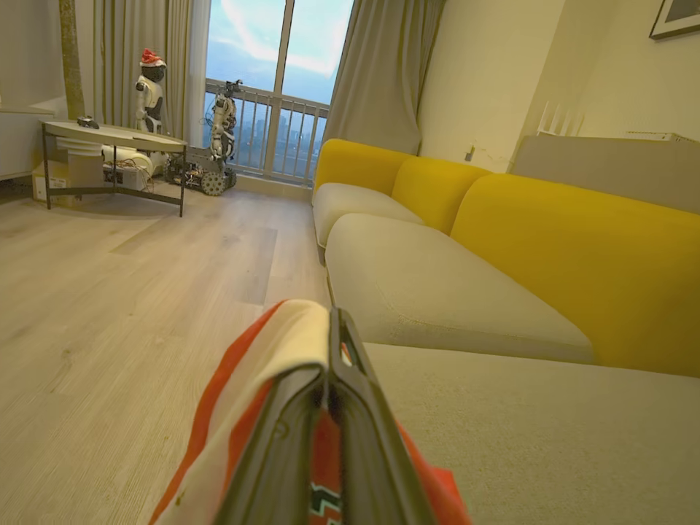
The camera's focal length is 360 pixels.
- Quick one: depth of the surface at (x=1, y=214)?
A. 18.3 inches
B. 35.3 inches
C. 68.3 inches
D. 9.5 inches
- C. 68.3 inches
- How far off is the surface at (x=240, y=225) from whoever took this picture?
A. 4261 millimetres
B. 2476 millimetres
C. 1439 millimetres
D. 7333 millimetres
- B. 2476 millimetres
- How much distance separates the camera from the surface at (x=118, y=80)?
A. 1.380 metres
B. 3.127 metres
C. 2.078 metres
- B. 3.127 metres
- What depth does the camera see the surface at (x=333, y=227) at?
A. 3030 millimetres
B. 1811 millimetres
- B. 1811 millimetres
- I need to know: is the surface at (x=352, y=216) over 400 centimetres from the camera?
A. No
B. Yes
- A. No
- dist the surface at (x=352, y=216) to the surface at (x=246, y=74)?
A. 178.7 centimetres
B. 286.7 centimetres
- B. 286.7 centimetres
